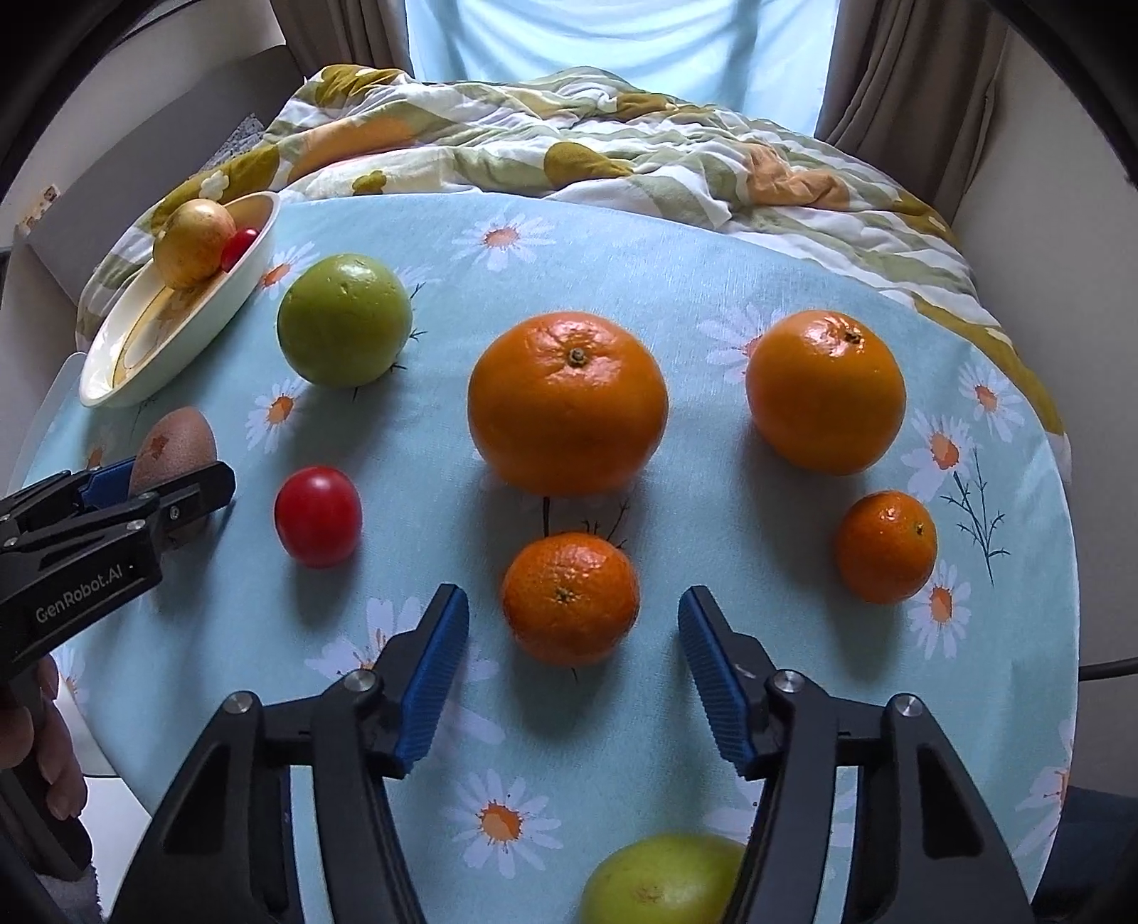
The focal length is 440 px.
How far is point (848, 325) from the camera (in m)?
0.12
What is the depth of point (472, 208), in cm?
22.1
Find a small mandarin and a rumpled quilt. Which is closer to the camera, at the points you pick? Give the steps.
Small mandarin: at (570, 599), depth ≈ 10.0 cm
Rumpled quilt: at (570, 157), depth ≈ 50.5 cm
Comparison: 10.0 < 50.5
Closer to the camera: small mandarin
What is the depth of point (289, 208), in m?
0.26
